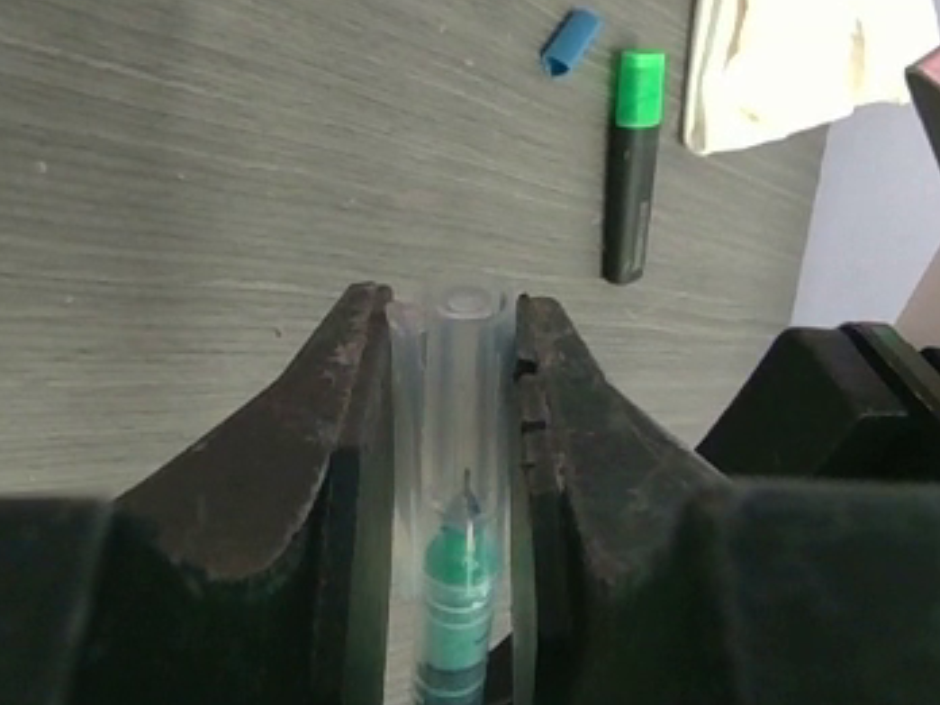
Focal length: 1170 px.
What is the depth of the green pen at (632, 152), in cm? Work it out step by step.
Actual size ≈ 10.5 cm
Opposite edges: (618, 282), (643, 52)
Size in pixels = √((643 − 618)² + (282 − 52)²) = 231 px
Distance = focal length × actual size ÷ size in pixels = 1170 × 10.5 ÷ 231 = 53.2 cm
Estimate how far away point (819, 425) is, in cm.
16.8
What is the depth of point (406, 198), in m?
0.404
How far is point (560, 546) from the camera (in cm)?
7.0
